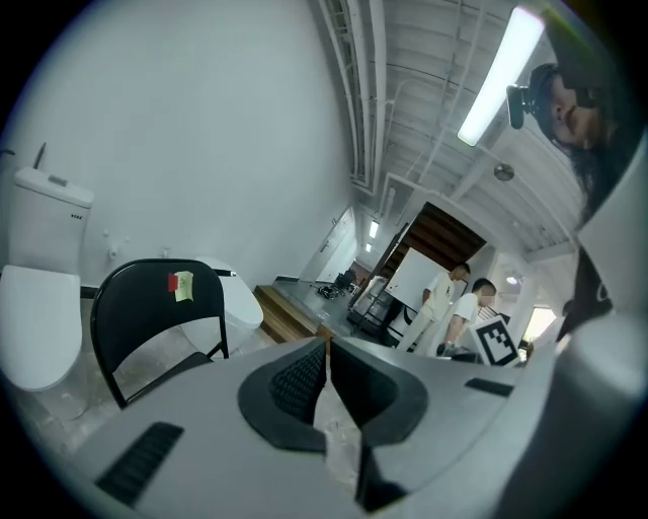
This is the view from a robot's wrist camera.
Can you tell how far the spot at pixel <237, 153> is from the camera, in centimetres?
around 89.1 centimetres
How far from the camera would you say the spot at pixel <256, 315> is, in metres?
around 0.955 metres
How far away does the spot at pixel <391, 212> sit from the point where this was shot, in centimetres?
around 342.3 centimetres
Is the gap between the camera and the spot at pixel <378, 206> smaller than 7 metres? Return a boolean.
true
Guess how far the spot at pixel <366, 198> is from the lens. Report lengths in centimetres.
around 344.7 centimetres
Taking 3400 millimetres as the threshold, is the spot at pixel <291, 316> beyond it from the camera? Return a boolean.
false
